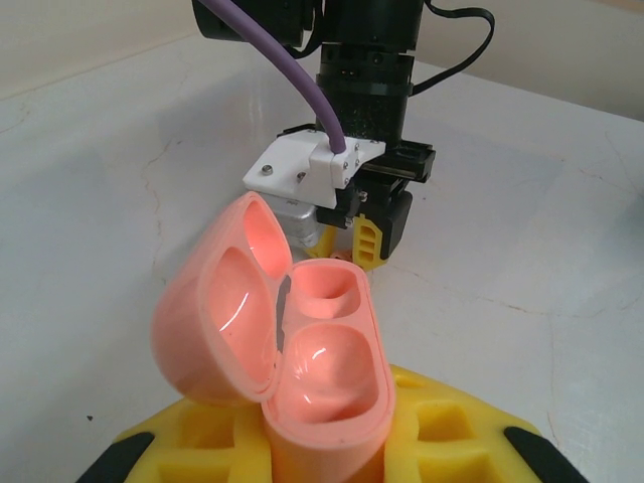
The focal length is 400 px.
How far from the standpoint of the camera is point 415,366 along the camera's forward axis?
9.91 inches

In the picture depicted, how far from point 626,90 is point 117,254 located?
0.705 meters

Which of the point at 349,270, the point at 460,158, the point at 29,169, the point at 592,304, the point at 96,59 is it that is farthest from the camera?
the point at 96,59

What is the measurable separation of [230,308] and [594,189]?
1.508 feet

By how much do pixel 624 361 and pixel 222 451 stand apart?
30.4cm

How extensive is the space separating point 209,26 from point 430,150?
0.478 ft

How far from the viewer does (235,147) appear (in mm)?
421

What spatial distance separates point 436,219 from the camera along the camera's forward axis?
0.358 m

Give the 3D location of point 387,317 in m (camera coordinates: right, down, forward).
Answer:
(0.046, 0.054, 0.278)

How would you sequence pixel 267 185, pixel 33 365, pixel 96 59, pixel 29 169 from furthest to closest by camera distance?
pixel 96 59
pixel 29 169
pixel 33 365
pixel 267 185

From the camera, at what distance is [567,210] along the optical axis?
1.253 feet

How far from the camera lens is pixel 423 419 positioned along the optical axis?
6.9cm

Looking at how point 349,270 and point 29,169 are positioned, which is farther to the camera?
point 29,169

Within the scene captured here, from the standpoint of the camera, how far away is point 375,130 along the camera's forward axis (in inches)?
9.11

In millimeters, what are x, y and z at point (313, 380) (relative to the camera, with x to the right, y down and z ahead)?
(-2, 26, 73)

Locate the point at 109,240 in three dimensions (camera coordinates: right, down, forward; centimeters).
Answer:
(-16.9, 0.0, 31.1)

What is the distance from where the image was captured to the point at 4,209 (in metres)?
0.329

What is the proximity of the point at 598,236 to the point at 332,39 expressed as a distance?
0.302m

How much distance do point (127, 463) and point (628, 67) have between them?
743 millimetres

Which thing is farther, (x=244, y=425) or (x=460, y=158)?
(x=460, y=158)

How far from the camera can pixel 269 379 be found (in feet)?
0.217

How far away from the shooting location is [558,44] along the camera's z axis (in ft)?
1.922

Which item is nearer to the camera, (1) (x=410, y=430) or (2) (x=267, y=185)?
(1) (x=410, y=430)
